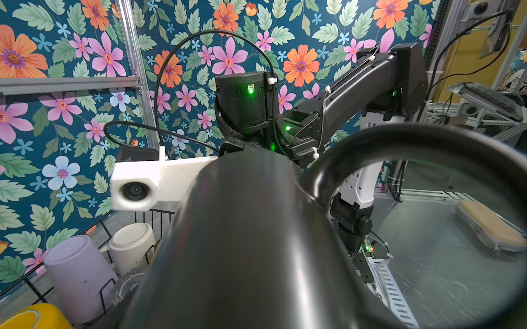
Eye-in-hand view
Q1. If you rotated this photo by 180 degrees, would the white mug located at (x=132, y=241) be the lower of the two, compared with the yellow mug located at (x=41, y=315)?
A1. Yes.

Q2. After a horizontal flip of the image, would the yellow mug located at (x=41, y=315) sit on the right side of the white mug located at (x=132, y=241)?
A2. Yes.

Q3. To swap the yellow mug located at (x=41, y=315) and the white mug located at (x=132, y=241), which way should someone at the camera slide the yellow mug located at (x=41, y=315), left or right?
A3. Right.

